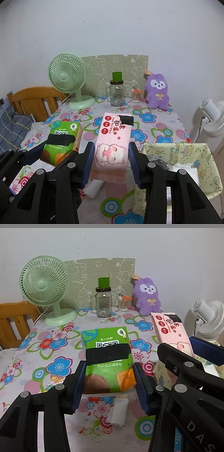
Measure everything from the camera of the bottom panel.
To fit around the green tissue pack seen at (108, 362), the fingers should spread 0.043 meters.
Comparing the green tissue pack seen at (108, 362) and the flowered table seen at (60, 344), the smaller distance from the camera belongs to the green tissue pack.
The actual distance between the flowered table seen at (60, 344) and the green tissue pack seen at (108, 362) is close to 0.354 meters.
